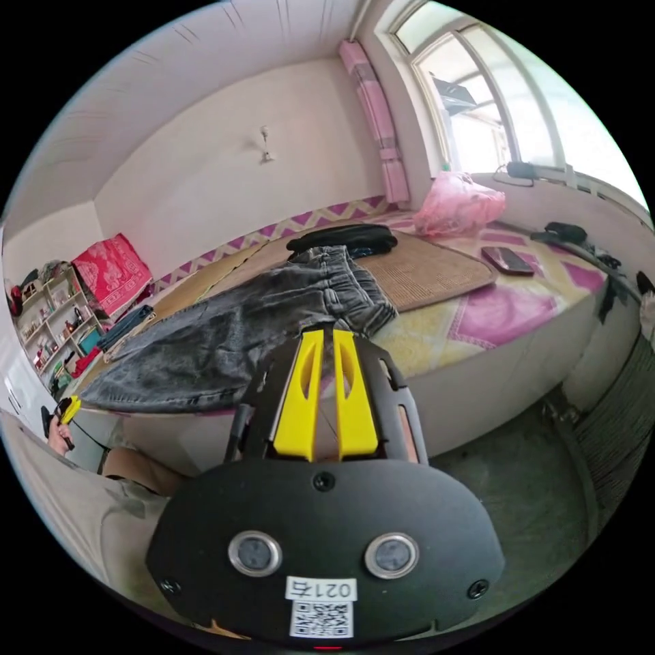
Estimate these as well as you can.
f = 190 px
### Is point column 462, row 289 further back in the scene than the pink bag? Answer "NOT_FOUND" if you can't see it.
no

### Give a pixel on a woven mat, and its distance along the optical axis in centimetres. Answer "NOT_FOUND" if you can't see it.
column 422, row 273, 73.0 centimetres

### Find the real distance, not the image one, between point column 274, row 329 and point column 166, row 240. Reply in plain English.
The distance is about 371.7 centimetres.

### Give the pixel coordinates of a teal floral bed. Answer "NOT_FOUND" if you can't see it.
NOT_FOUND

### Depth reading at point column 383, row 187? Reply in plain English.
Depth: 256.1 centimetres.

### Point to a black garment, then give the depth in centimetres. Answer "NOT_FOUND" if you can't see it.
column 348, row 239, 102.3 centimetres

